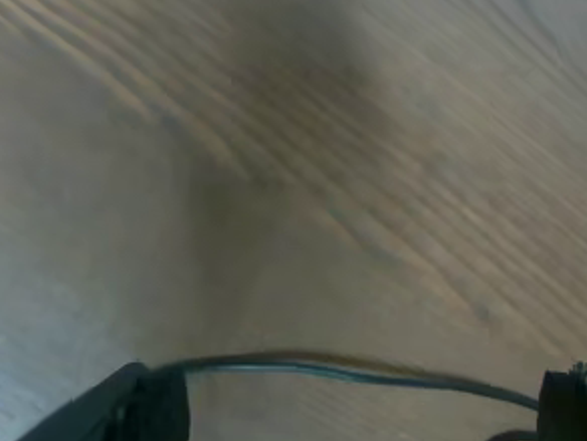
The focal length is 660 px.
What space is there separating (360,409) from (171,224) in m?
0.144

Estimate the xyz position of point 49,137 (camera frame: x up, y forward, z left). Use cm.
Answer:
(4.2, 34.3, 12.3)

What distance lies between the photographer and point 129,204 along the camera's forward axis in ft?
1.147

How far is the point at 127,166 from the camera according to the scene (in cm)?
35.3

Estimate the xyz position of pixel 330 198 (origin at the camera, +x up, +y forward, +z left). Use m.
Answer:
(0.013, 0.385, -0.023)

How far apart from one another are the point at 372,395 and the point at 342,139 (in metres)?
0.149

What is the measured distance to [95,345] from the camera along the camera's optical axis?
0.332 meters

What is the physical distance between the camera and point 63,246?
337mm

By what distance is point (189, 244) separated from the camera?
35.5 centimetres

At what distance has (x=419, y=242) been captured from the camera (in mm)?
397

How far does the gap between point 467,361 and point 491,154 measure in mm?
136

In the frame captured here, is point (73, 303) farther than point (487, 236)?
No

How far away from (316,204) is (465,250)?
0.333ft

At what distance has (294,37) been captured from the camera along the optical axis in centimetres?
39.8

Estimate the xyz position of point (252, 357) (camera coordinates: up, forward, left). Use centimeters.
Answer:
(-7.1, 35.4, 2.0)

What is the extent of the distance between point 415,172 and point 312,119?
0.073 meters

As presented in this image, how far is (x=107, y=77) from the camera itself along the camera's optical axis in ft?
1.176

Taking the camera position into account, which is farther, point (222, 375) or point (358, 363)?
point (358, 363)

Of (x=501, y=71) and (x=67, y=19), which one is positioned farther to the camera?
(x=501, y=71)

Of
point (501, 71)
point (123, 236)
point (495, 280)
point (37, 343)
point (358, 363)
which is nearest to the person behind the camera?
point (37, 343)

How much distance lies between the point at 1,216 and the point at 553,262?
0.329 m

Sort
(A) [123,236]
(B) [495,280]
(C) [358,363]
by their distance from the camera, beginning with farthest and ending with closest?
(B) [495,280], (C) [358,363], (A) [123,236]

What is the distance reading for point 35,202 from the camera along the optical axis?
336 millimetres
